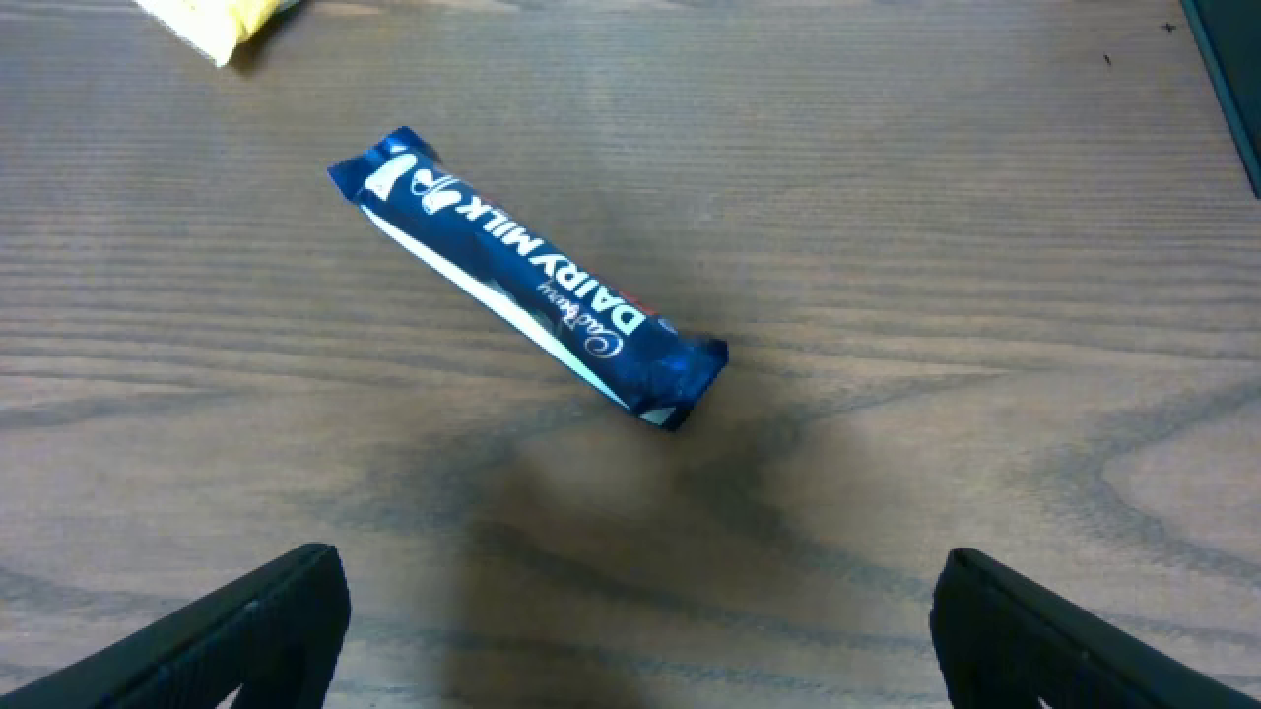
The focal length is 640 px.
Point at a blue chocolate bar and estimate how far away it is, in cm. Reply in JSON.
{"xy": [655, 367], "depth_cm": 19.1}
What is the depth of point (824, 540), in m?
0.191
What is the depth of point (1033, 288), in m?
0.226
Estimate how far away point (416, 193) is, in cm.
21.2
